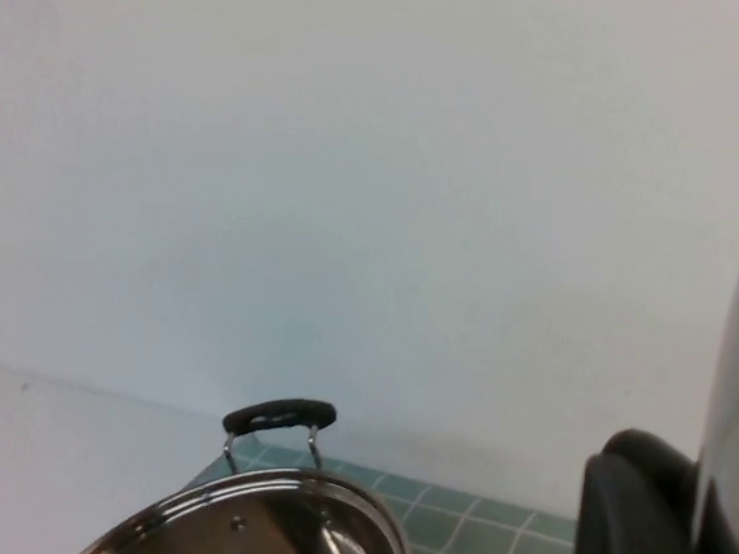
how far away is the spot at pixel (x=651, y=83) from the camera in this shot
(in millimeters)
The spot at pixel (x=651, y=83) sits 418 millimeters from the camera.
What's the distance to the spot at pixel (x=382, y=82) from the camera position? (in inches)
Seen from the camera, the spot at pixel (x=382, y=82) lies at a depth of 20.1 inches.
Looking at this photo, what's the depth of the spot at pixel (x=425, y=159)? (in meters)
The spot at pixel (x=425, y=159) lies at roughly 0.521 meters from the camera.
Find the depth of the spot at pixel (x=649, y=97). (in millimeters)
Seen from the camera, the spot at pixel (x=649, y=97) lies at a depth of 422 millimeters.
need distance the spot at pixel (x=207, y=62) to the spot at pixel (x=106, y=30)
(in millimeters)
The estimated distance from the spot at pixel (x=106, y=30) to the spot at pixel (x=207, y=62) is 108 millimeters.
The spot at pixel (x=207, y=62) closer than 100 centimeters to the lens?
yes
